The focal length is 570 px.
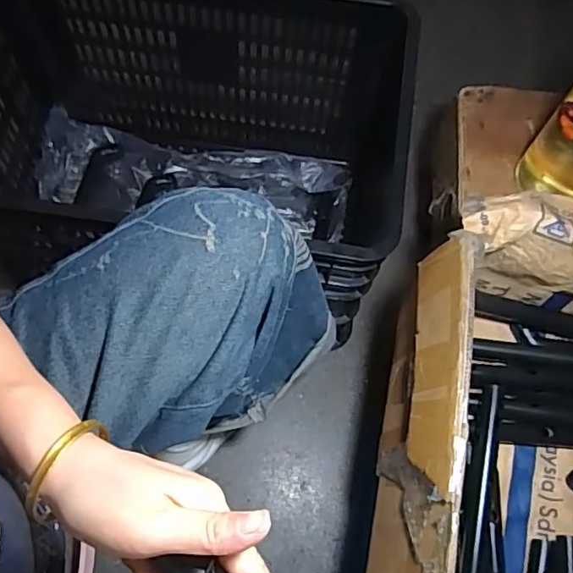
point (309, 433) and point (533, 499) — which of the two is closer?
point (533, 499)

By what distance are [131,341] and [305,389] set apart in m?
0.457

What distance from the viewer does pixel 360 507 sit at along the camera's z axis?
791 mm

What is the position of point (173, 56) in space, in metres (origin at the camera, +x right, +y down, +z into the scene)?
(-0.168, -0.324, 0.888)

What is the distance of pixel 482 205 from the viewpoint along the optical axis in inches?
23.20

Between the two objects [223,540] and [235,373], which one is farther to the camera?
[235,373]

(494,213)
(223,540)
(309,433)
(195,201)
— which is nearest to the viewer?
(223,540)

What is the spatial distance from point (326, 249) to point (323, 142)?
1.479ft

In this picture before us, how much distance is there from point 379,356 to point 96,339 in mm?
540

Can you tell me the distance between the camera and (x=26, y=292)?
47.7cm

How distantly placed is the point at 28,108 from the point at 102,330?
1.820ft

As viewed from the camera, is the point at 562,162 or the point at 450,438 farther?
the point at 562,162

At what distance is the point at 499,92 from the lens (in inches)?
30.99

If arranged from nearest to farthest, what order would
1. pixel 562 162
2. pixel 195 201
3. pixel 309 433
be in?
pixel 195 201 → pixel 562 162 → pixel 309 433

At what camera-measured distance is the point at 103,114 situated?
39.59 inches

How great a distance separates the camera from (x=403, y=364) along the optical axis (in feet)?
2.041

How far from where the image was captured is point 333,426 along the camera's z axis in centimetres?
84.3

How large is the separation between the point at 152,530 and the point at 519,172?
661mm

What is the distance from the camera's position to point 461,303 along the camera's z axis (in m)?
0.532

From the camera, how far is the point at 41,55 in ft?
3.029

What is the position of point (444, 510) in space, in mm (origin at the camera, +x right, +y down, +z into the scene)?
(136, 195, 469)

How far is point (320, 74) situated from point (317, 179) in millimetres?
146

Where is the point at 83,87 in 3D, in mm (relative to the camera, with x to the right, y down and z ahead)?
(-329, -309, 965)
